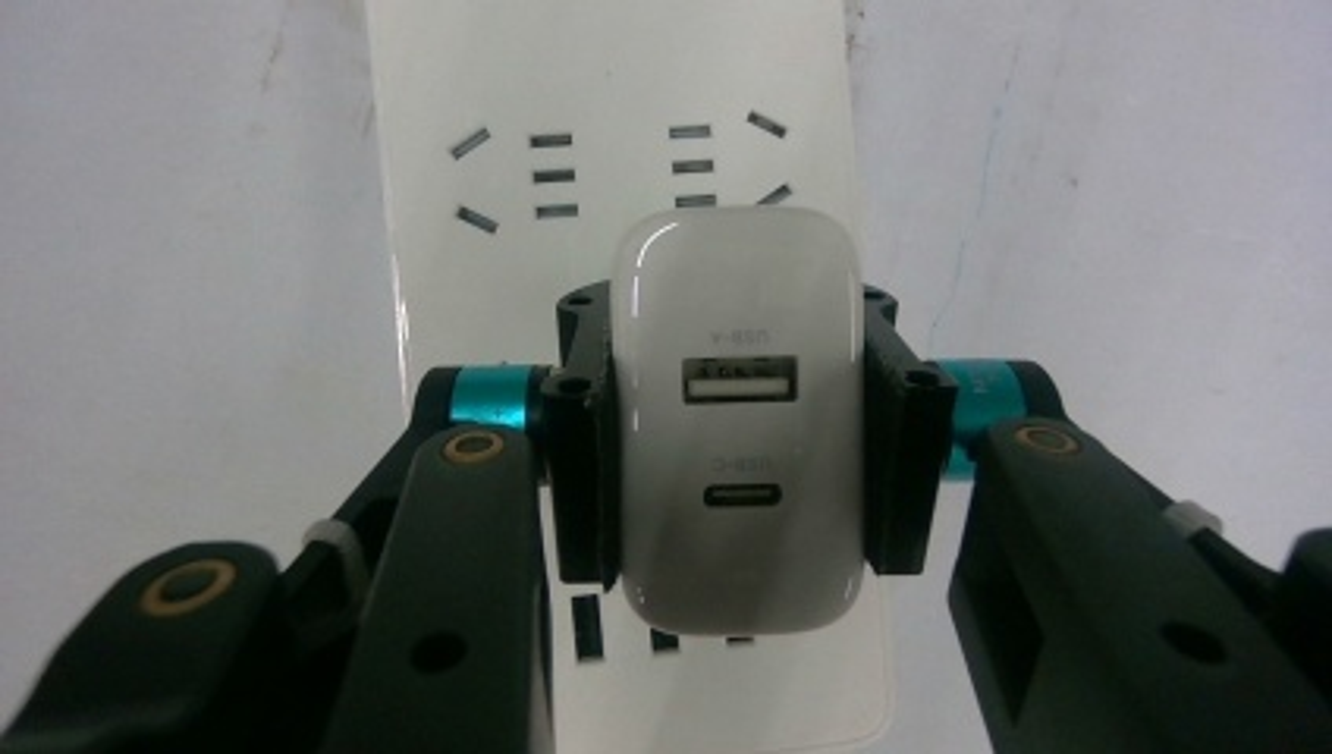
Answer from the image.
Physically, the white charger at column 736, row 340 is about 2.3 in in length.
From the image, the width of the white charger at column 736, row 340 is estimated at 1.2 in.
